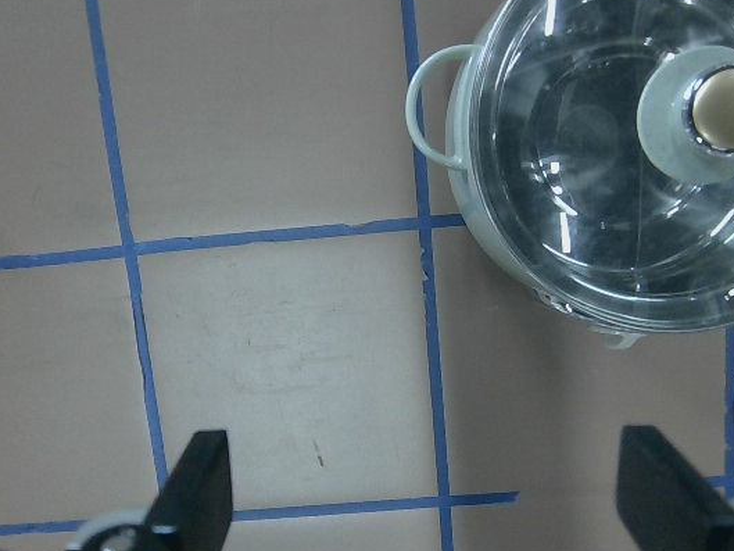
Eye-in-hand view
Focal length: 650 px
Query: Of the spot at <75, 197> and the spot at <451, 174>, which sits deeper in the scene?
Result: I think the spot at <75, 197>.
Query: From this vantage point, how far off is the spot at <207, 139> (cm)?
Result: Looks like 51.0 centimeters.
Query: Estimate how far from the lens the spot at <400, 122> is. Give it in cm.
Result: Close to 50.2 centimeters.
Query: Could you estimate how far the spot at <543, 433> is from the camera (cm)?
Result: 53.4 centimeters, roughly.
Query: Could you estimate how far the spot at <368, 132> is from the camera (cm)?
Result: 50.4 centimeters.
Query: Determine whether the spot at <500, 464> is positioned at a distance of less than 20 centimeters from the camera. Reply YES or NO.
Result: NO.
